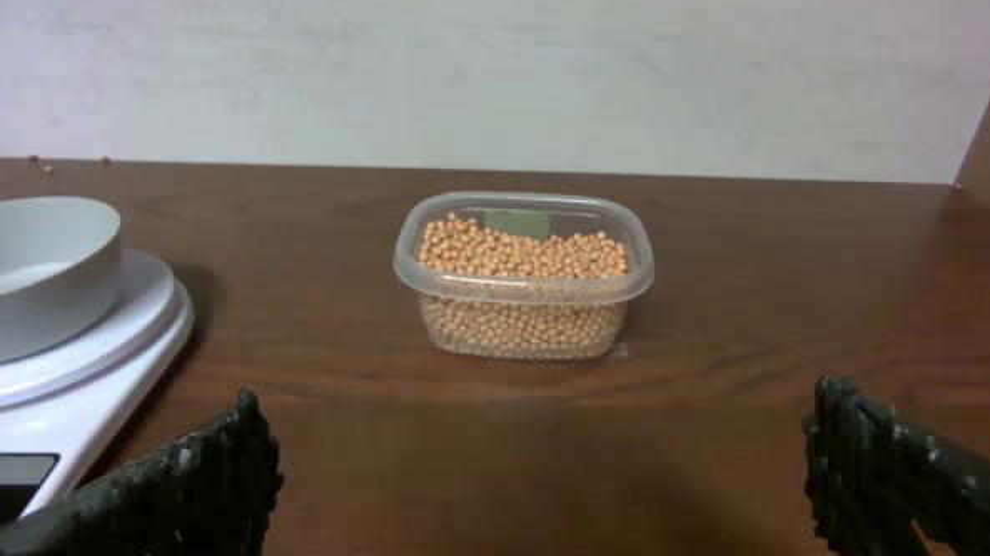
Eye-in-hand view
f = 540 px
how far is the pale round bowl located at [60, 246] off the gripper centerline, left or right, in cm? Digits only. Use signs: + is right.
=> -29.7
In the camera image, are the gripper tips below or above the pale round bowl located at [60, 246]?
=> below
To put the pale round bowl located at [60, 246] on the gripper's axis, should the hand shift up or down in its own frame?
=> down
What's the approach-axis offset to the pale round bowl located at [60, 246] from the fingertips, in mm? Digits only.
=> 235
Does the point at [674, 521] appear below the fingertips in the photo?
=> yes
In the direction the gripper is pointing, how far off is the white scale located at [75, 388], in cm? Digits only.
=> 15.6
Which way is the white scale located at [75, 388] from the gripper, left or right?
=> left
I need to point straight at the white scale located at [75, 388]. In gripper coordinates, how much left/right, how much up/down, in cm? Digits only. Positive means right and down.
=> [-24.2, 11.3]
